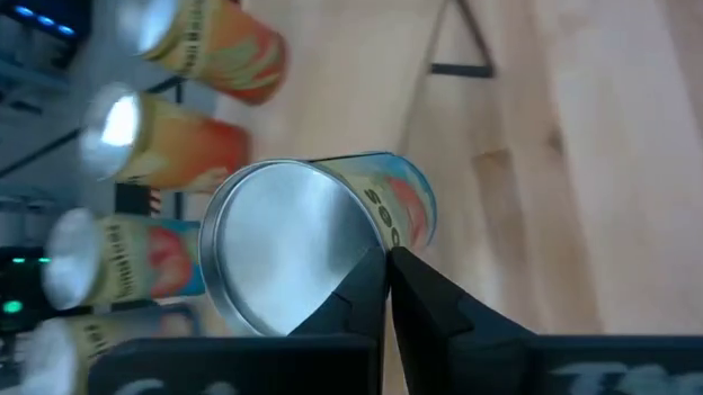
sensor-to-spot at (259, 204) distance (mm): 131
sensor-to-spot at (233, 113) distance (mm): 332
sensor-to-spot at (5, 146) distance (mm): 3407
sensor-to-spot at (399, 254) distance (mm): 99
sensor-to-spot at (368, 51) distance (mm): 265
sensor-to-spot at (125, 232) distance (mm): 254
